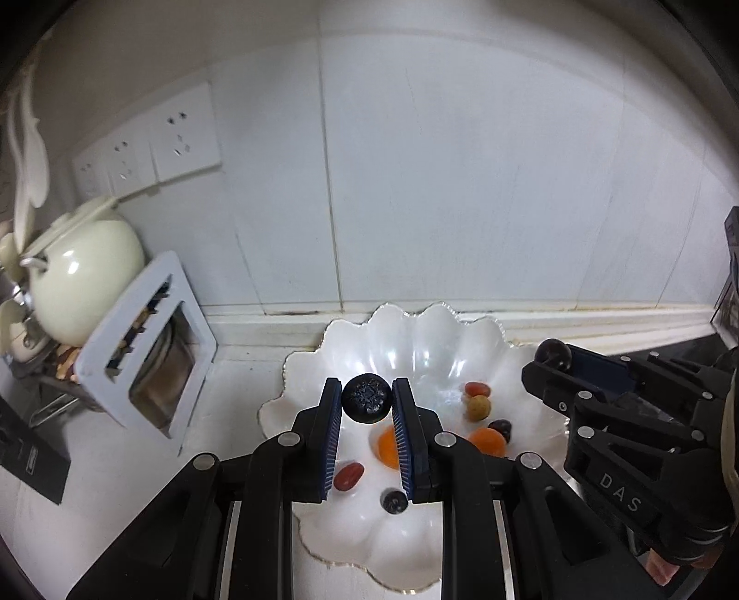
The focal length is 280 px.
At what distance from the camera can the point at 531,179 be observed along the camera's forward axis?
0.763 feet

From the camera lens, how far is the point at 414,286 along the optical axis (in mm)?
328

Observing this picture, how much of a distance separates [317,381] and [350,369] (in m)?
0.04

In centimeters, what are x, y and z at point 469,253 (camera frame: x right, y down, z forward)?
(11.5, -6.6, 29.7)

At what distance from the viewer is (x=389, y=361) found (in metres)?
0.31

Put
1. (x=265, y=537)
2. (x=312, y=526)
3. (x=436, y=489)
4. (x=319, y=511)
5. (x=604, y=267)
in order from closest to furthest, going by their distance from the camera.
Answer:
(x=265, y=537) < (x=436, y=489) < (x=312, y=526) < (x=319, y=511) < (x=604, y=267)

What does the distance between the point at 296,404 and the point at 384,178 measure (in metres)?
0.23

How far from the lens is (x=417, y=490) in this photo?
62mm

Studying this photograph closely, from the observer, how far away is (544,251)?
287 millimetres

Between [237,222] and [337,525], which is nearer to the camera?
[337,525]

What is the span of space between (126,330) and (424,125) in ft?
1.06

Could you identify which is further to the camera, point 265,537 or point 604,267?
point 604,267

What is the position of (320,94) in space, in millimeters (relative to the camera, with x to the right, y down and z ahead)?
(-40, -191, 192)

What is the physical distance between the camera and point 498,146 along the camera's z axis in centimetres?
21.5

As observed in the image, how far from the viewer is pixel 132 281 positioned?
21.3 centimetres

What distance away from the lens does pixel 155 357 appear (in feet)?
0.80

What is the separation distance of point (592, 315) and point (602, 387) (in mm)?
310

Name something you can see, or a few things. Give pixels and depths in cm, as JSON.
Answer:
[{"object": "scalloped bowl", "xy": [416, 332], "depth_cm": 32.1}, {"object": "blueberry", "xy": [367, 399], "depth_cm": 11.1}]
